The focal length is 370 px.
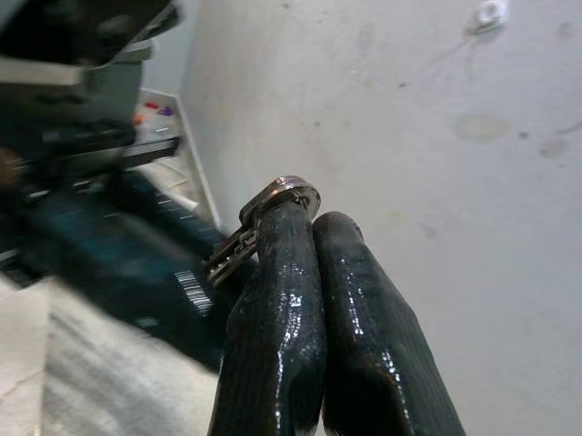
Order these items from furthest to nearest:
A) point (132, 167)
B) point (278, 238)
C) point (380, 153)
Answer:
point (380, 153) > point (132, 167) > point (278, 238)

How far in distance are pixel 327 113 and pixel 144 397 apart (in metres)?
0.821

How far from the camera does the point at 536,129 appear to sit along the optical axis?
1.491 ft

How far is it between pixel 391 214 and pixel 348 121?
0.240 metres

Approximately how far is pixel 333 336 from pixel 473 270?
521 millimetres

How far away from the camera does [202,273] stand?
100mm

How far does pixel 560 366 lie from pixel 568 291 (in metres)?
0.087

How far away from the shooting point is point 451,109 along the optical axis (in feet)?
1.829

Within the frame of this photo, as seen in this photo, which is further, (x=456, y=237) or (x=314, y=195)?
(x=456, y=237)

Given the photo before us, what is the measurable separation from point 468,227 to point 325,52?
55.3 centimetres

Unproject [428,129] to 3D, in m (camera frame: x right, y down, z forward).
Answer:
(0.225, -0.134, 0.591)

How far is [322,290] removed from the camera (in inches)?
2.66

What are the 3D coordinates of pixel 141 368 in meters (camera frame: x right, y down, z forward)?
(-0.385, 0.406, 0.952)

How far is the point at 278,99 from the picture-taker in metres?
1.034

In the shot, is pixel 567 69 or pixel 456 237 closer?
pixel 567 69

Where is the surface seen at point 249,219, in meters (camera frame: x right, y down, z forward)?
(-0.010, 0.002, 0.096)

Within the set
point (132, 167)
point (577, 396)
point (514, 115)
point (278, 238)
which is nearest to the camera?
point (278, 238)

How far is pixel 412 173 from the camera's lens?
61.5 cm

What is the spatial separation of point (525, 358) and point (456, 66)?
1.365ft

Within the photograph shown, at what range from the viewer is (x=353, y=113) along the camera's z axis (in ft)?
2.497

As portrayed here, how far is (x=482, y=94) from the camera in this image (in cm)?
51.6

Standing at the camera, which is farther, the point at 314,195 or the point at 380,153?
the point at 380,153

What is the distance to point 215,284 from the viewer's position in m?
0.097
